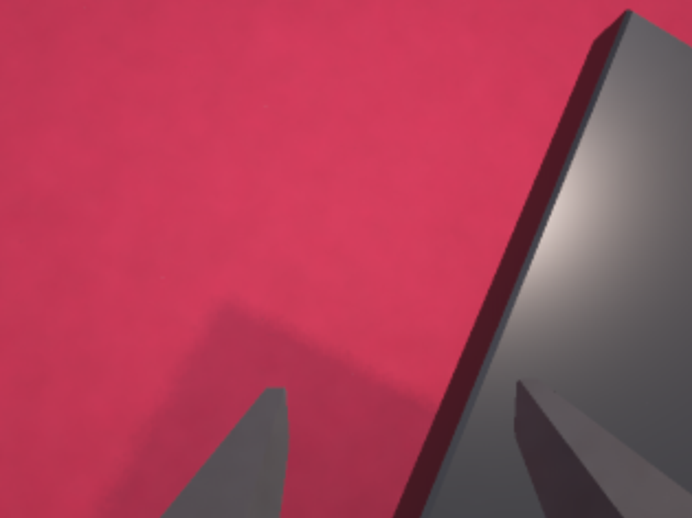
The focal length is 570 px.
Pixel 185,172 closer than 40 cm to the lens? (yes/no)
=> No
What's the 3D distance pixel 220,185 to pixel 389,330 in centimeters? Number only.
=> 35.6
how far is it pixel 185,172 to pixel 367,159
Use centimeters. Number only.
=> 29.9
